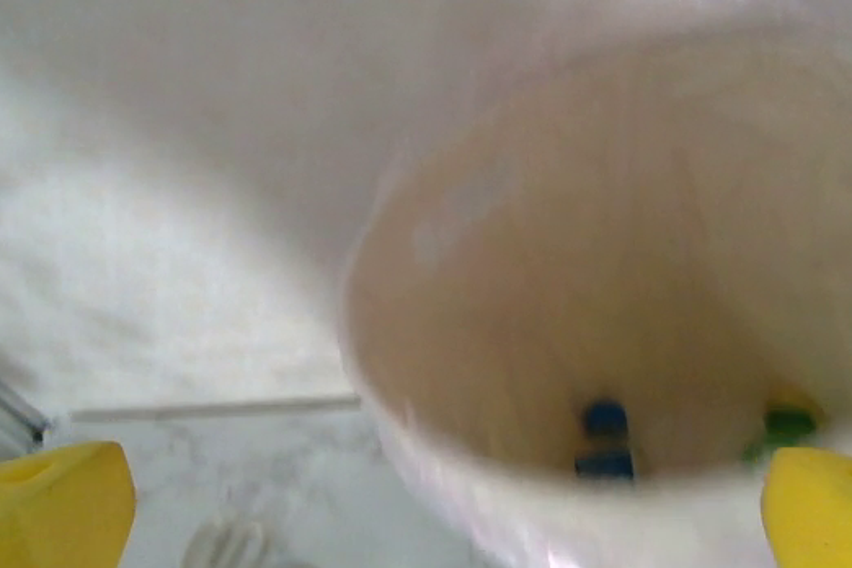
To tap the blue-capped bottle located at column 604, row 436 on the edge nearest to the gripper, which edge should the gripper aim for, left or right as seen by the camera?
left
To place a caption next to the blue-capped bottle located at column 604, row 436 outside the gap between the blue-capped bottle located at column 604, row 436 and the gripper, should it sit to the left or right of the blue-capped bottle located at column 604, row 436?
right
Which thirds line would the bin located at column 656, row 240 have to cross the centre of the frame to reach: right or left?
left
